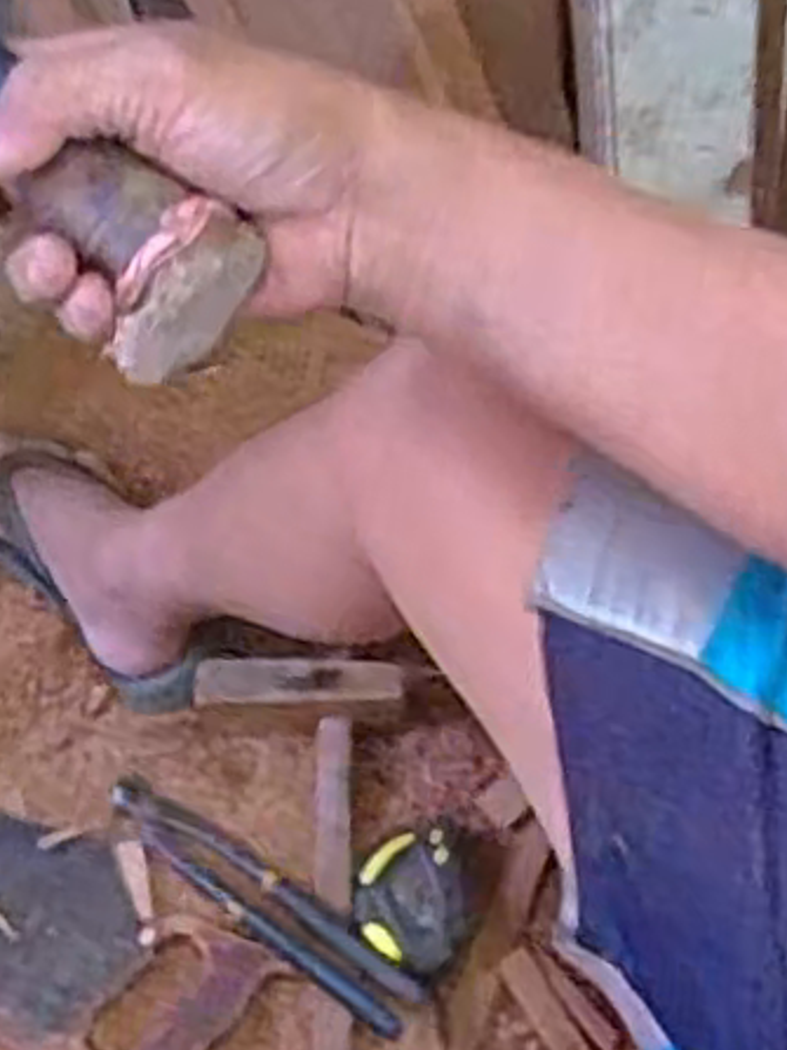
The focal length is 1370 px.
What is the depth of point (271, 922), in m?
0.794
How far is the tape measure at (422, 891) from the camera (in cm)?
80.8
